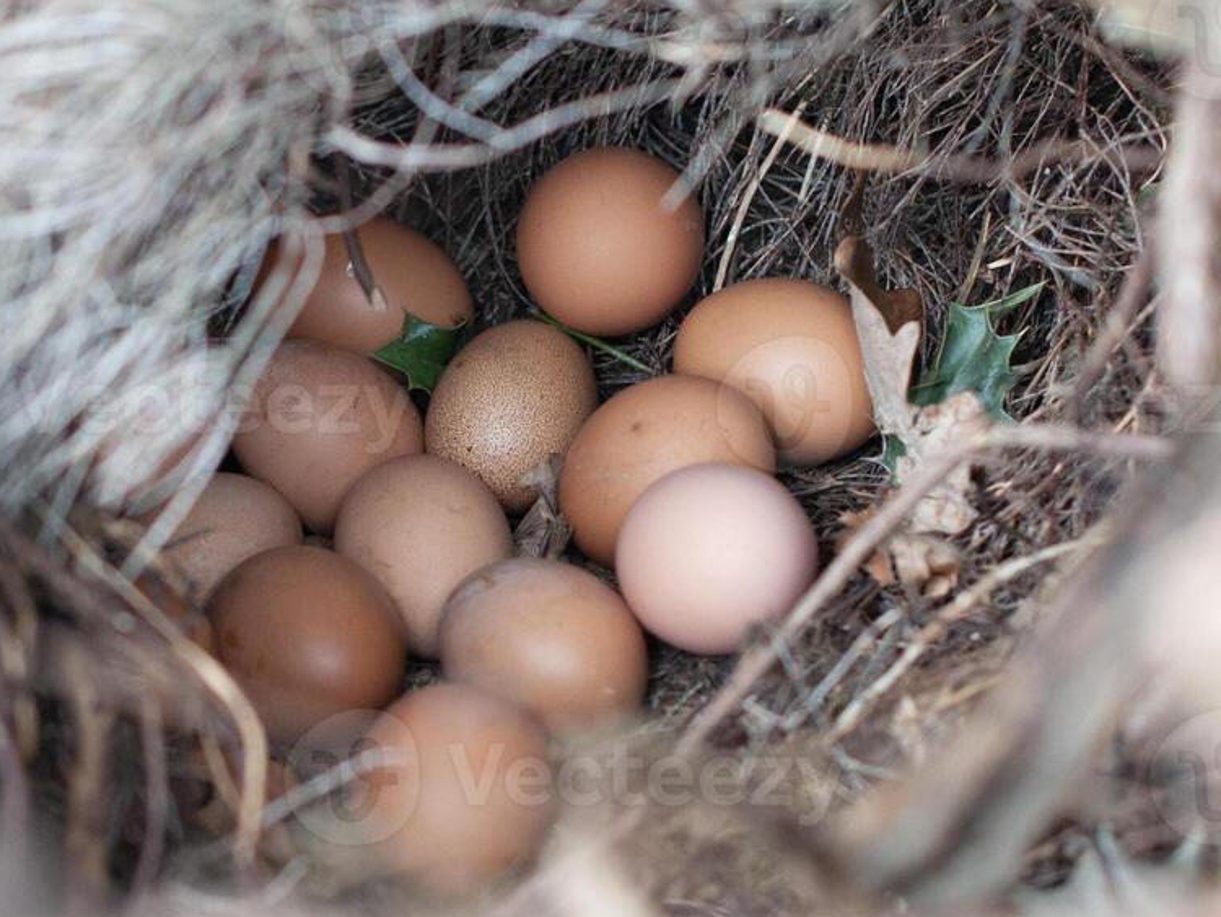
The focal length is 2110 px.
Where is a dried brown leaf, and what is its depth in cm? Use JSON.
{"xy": [883, 339], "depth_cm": 51.1}
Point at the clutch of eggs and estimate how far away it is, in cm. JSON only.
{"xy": [479, 451], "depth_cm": 52.8}
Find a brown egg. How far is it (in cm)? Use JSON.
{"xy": [394, 280], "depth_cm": 53.3}
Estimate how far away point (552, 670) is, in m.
0.46
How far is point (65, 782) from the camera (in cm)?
38.4
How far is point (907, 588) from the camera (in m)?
0.47
